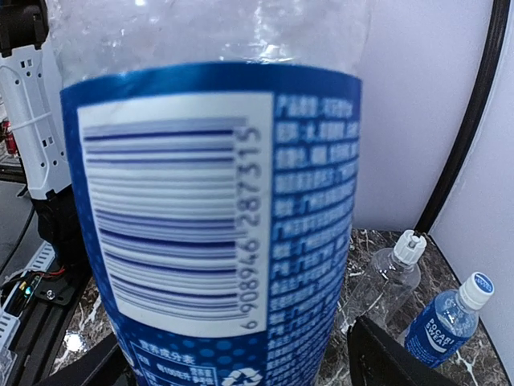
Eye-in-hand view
Is the white cap seen at (x=409, y=248) left or right of the gripper, and by how much? Roughly is fine. Tell me briefly. Answer: About 17 centimetres right.
Is the label seen at (x=430, y=343) left or right of the gripper, and by how much? Roughly is fine. Tell me briefly. Answer: About 18 centimetres right.
Is the bottle seen at (x=391, y=277) left or right of the gripper, and by how much? Roughly is fine. Tell me briefly. Answer: About 16 centimetres right.
Teleop check — nudging the hand 3 centimetres forward, would it still be short of the label seen at (x=430, y=343)? Yes or no? Answer: yes
What is the vertical displacement of the label seen at (x=430, y=343) from the gripper axis in the end effector's frame? Roughly is fine. Tell me briefly. Answer: 14 centimetres down.
what's the forward distance to the white cap seen at (x=409, y=248) from the fingertips along the tool axis
Roughly is fine. Tell me briefly. Answer: I'd say 15 centimetres.
Distance from the jaw tips to the bottle seen at (x=391, y=277) along the approach axis? Roughly is fine. Tell me briefly. Answer: 15 centimetres.
